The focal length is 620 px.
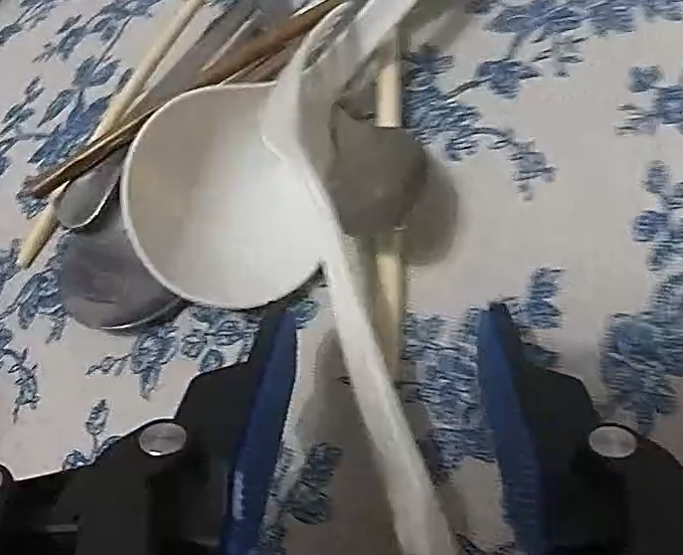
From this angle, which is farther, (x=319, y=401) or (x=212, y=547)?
(x=319, y=401)

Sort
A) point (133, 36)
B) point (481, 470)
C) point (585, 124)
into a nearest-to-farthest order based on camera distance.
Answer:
point (481, 470)
point (585, 124)
point (133, 36)

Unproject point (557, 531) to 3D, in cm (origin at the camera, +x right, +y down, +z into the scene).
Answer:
(2.6, 3.2, 6.9)

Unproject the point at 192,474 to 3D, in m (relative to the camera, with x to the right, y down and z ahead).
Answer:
(-0.020, 0.027, 0.081)

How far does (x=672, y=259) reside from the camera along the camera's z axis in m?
0.136

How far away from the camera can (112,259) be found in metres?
0.165

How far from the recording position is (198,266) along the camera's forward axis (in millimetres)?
145

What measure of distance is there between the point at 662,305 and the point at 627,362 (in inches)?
0.66

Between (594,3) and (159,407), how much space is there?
0.588 ft

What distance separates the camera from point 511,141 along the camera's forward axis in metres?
0.162

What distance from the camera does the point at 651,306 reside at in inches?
5.26

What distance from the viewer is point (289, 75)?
0.151 meters

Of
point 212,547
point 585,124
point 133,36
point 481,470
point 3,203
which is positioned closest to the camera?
point 212,547

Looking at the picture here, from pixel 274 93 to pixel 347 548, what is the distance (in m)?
0.111

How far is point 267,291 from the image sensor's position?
149 millimetres

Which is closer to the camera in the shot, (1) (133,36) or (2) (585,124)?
(2) (585,124)

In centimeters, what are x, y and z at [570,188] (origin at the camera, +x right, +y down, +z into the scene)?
(5.9, -2.2, 15.2)

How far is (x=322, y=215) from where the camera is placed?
0.140m

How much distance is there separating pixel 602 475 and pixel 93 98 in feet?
0.682

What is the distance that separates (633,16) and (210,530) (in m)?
0.186

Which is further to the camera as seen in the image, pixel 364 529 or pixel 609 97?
pixel 609 97

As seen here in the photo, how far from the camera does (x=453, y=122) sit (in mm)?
169

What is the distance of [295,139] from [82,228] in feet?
0.239
